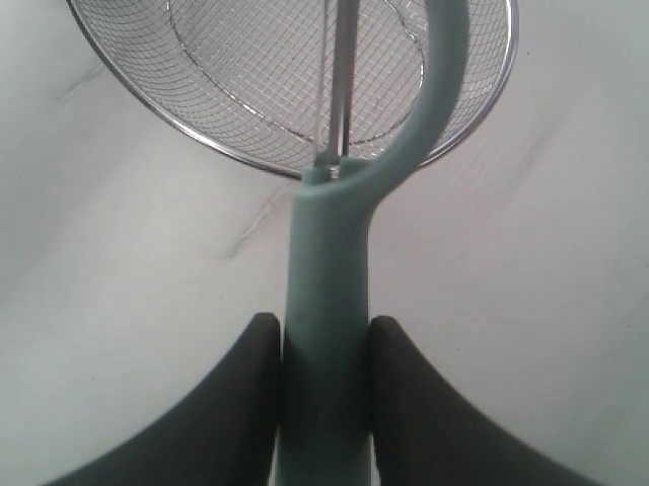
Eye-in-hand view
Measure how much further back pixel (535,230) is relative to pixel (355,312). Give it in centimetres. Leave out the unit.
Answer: 21.1
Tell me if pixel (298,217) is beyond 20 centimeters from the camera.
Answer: No
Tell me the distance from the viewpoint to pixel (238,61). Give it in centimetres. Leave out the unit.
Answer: 36.6
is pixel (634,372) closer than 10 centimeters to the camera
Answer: No
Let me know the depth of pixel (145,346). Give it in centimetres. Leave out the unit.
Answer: 33.3
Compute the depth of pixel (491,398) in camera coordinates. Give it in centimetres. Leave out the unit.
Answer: 30.0
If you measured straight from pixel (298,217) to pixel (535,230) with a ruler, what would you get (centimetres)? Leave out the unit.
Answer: 24.9
